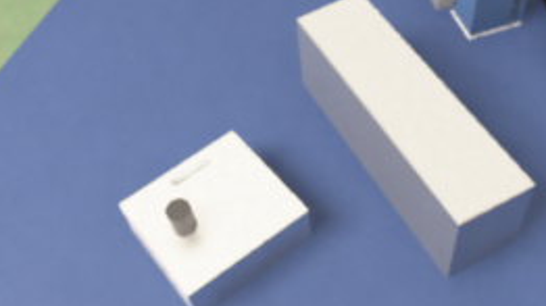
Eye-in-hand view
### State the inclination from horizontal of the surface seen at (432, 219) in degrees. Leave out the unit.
90

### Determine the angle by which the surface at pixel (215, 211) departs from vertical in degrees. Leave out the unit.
90

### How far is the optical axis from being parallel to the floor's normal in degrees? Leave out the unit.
36

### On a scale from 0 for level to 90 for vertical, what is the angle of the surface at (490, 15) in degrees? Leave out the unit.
90

